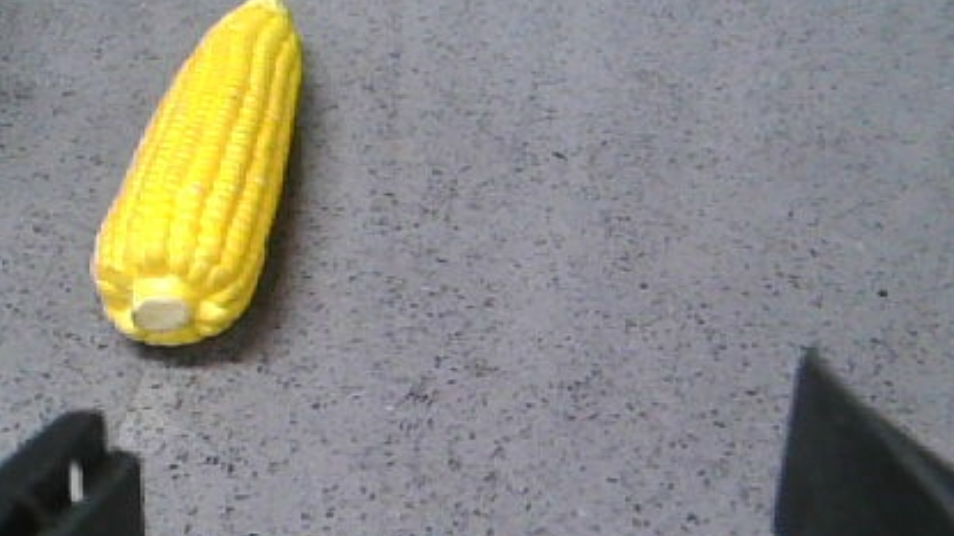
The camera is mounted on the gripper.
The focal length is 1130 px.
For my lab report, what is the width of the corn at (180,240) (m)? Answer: Approximately 0.048 meters
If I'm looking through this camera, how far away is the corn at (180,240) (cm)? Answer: Approximately 32.6 centimeters
